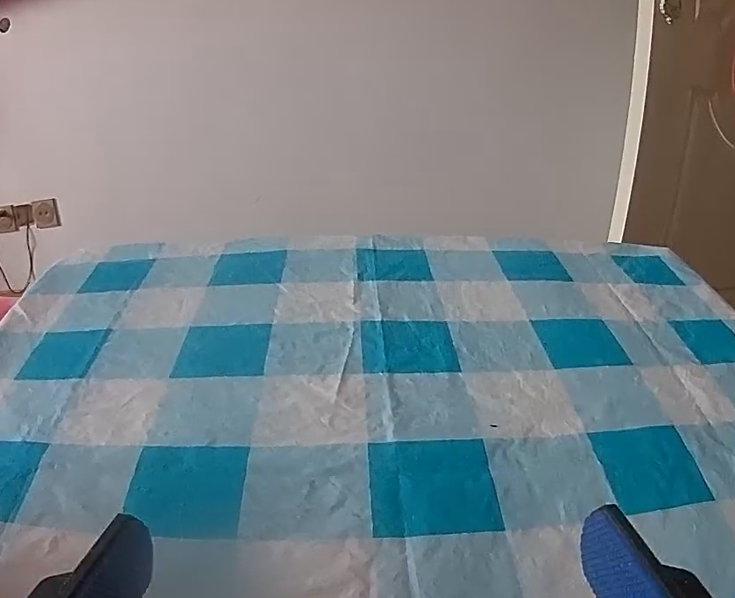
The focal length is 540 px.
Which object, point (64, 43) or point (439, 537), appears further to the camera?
point (64, 43)

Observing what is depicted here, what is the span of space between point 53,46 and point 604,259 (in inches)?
59.42

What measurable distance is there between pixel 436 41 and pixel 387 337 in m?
1.164

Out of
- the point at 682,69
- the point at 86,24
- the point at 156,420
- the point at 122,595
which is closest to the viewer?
the point at 122,595

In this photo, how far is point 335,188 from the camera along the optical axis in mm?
1460

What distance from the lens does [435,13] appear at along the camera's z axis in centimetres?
122.7

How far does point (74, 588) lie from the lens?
0.238 feet

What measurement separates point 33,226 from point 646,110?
171.6 cm

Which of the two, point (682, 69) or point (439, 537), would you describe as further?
point (682, 69)

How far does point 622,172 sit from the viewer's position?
40.80 inches

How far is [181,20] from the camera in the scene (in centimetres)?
122.1

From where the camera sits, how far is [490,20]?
1.231 m

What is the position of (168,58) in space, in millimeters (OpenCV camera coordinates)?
(-521, -655, 1268)

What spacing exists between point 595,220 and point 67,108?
157.2 centimetres

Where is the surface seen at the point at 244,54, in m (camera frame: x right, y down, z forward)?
(-0.313, -0.642, 1.277)

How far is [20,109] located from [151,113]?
448 mm

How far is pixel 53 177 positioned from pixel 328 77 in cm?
87.2

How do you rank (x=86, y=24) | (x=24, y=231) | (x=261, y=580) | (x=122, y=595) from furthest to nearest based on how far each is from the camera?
(x=24, y=231), (x=86, y=24), (x=261, y=580), (x=122, y=595)

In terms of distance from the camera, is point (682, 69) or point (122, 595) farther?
point (682, 69)

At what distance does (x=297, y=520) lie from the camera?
0.215m

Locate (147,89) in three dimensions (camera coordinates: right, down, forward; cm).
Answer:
(-59.1, -58.5, 130.8)

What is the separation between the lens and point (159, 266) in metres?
0.428

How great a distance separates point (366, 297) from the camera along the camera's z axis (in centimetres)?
38.0
